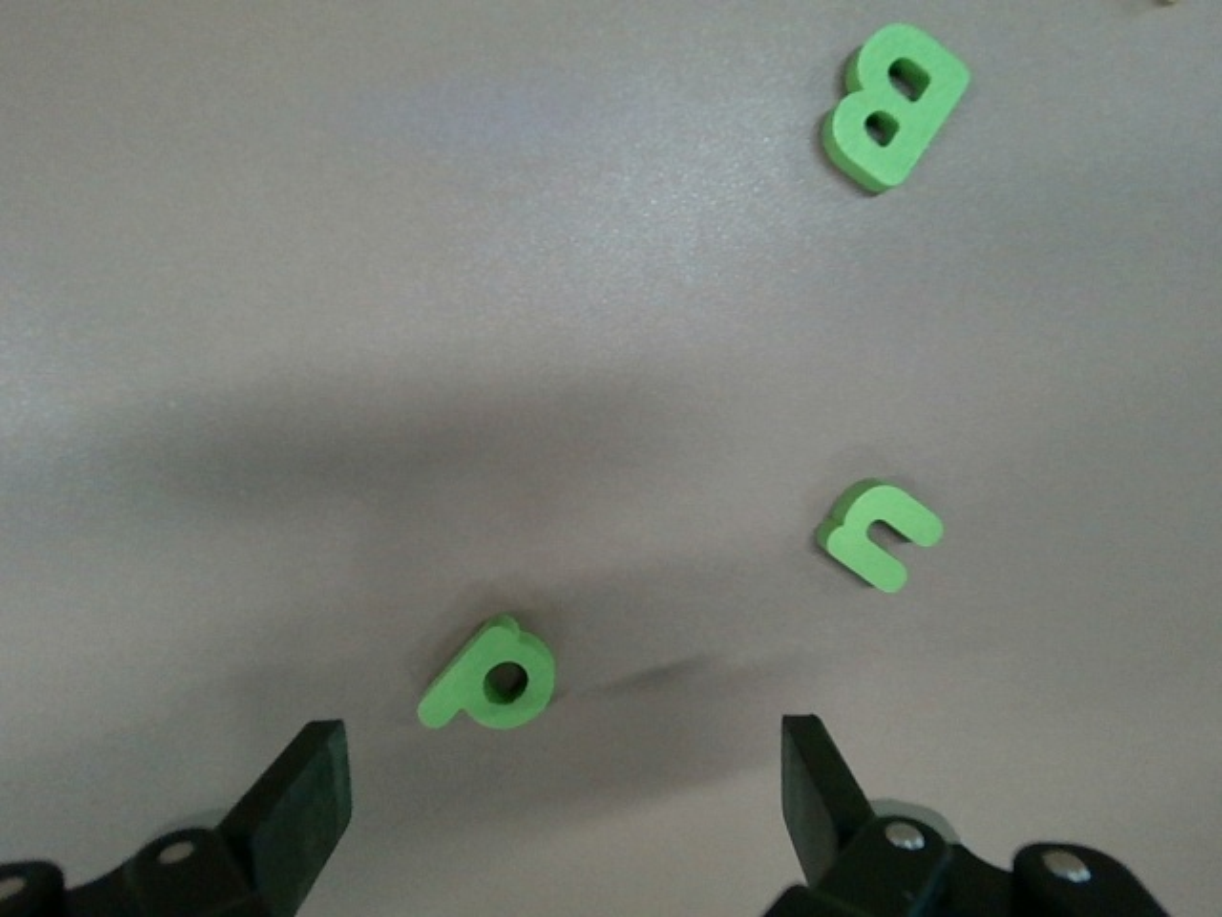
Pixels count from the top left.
Would a 0.01 m slot accommodate the small green letter at (x=881, y=128) widthwise?
a: Yes
b: No
b
